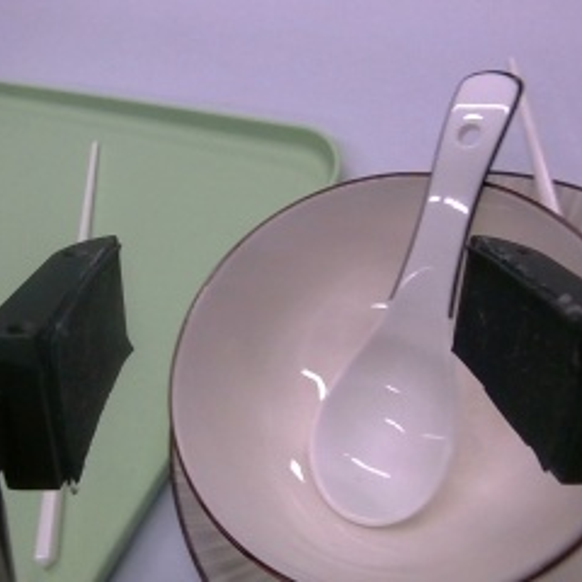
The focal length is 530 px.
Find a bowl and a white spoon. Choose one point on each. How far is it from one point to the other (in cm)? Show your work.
Bowl: at (284, 364), depth ≈ 17.5 cm
White spoon: at (398, 401), depth ≈ 15.9 cm
Gap across the image ≈ 3.5 cm
Depth gap = 17.5 - 15.9 = 1.6 cm
Distance = sqrt(gap across the image^2 + depth gap^2) = sqrt(3.5^2 + 1.6^2) = 3.8 cm
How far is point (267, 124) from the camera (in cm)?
28.7
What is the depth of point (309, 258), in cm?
17.1
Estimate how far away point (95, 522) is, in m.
0.210
